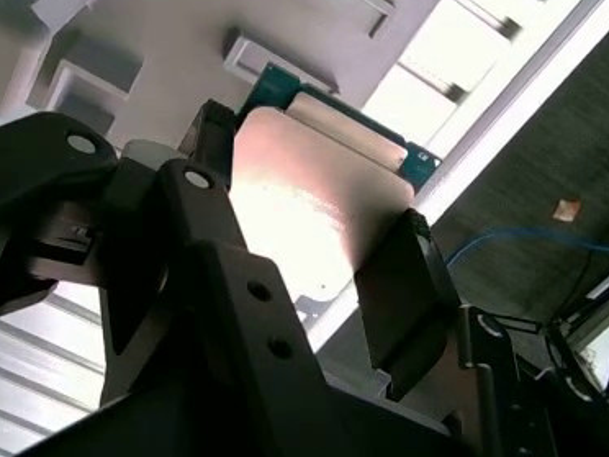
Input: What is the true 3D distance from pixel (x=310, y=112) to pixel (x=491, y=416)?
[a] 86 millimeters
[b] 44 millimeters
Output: a
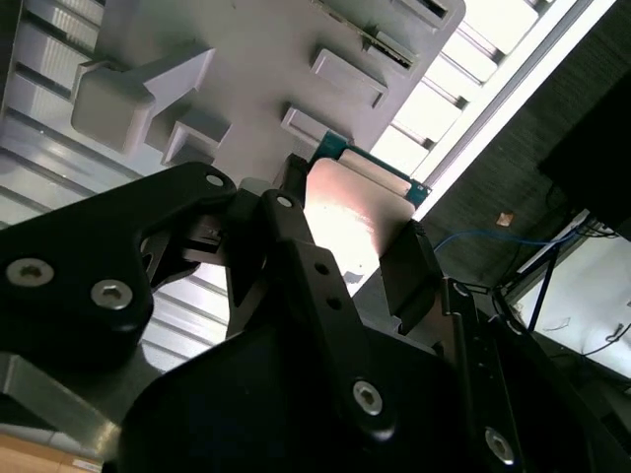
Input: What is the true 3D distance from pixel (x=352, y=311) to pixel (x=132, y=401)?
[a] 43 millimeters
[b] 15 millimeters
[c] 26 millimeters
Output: a
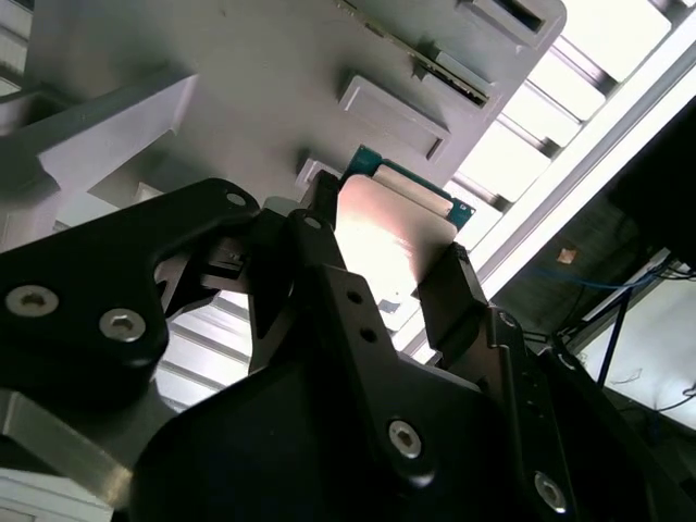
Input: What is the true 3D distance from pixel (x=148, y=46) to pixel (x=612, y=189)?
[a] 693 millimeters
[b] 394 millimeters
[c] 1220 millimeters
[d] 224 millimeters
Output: c
